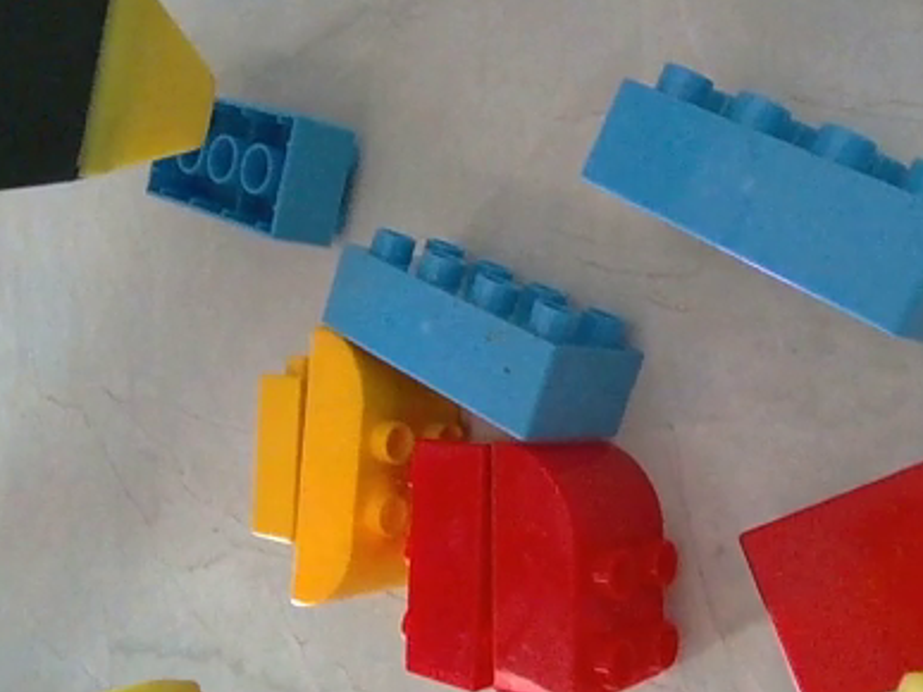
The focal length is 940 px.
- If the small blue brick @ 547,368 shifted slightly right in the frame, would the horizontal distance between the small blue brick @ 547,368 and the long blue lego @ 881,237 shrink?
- yes
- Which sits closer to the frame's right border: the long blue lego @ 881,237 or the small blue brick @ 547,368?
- the long blue lego
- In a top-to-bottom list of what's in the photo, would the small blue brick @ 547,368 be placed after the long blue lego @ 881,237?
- yes
